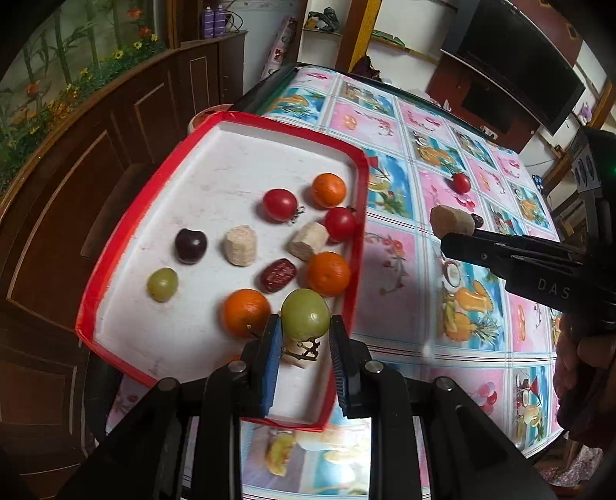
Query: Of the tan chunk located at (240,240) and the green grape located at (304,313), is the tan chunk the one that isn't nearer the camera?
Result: Yes
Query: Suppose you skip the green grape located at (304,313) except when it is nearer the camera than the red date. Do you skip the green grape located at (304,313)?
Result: No
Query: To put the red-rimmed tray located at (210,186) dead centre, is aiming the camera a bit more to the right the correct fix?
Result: No
